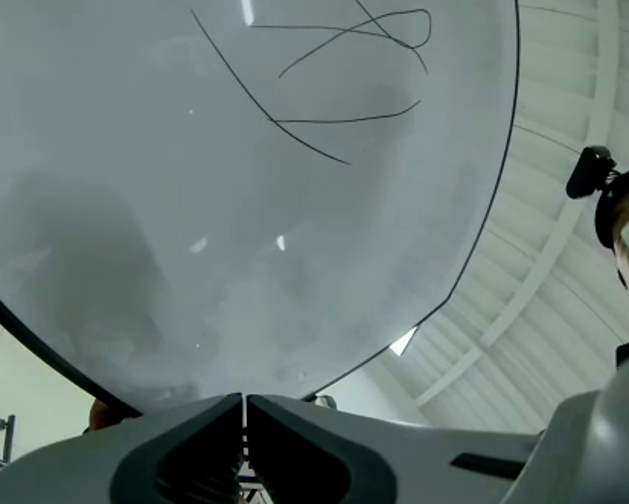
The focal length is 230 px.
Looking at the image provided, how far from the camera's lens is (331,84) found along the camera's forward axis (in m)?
0.17

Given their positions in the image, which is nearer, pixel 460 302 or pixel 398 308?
pixel 398 308

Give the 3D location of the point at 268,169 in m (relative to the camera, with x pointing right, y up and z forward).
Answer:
(-0.034, 0.067, 0.179)

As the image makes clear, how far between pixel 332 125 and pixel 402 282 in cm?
34.2

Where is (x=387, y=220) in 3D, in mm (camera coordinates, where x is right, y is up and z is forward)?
(96, 42, 310)

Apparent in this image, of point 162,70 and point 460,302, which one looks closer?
point 162,70

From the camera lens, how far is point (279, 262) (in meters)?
0.24

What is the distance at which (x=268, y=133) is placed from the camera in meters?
0.16

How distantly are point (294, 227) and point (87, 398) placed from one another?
160.3cm

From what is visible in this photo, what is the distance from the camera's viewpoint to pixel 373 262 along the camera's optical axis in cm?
34.6

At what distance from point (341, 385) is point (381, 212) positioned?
2905 mm

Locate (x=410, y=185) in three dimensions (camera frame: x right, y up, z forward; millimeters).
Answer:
(126, 87, 301)

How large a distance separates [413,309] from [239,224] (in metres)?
0.55

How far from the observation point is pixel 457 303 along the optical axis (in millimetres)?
2022

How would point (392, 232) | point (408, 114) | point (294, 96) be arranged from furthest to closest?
point (392, 232), point (408, 114), point (294, 96)

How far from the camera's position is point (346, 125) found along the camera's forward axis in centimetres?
20.1

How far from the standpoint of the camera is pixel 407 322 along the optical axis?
0.62 meters

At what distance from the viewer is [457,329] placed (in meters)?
2.07

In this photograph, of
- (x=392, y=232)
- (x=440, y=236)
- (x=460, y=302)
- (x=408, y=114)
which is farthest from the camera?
(x=460, y=302)

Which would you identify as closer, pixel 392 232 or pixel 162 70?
pixel 162 70

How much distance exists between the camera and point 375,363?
115.24 inches

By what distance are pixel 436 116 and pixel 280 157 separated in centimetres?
21.9

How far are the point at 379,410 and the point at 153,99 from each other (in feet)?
10.37
